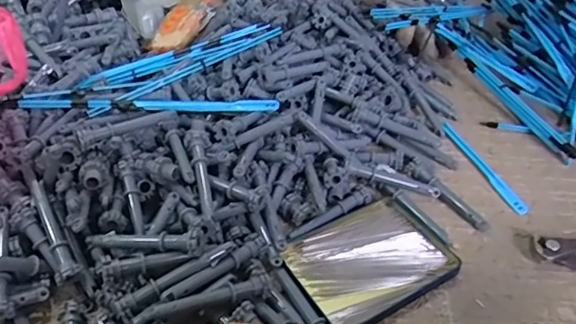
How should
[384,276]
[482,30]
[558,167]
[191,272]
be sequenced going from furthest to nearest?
[482,30], [558,167], [384,276], [191,272]

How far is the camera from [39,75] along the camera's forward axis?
524 millimetres

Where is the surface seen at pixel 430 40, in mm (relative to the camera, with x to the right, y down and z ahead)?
(181, -155, 665)

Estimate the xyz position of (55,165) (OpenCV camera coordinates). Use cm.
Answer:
(-20.0, 0.3, 43.6)

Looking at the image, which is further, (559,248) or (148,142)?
(148,142)

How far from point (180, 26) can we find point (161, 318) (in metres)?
0.382

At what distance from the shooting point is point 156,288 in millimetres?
377

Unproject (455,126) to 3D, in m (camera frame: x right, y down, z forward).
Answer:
(0.187, -0.039, 0.582)

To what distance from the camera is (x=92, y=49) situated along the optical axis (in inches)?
23.26

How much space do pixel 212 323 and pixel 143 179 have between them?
0.150m

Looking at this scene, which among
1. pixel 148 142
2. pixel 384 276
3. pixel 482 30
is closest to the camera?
pixel 384 276

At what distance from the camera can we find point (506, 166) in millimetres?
536

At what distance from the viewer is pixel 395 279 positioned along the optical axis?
43.2 cm

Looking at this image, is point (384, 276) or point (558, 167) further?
point (558, 167)

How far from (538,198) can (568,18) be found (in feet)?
0.821

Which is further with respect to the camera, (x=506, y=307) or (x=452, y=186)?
(x=452, y=186)

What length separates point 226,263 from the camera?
0.404 meters

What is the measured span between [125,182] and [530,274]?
35.6 cm

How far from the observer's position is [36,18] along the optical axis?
0.572 m

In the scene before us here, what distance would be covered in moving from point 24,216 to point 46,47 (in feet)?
0.789

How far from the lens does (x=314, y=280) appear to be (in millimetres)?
429

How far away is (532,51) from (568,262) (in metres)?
0.299

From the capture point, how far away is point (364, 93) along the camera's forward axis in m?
0.602
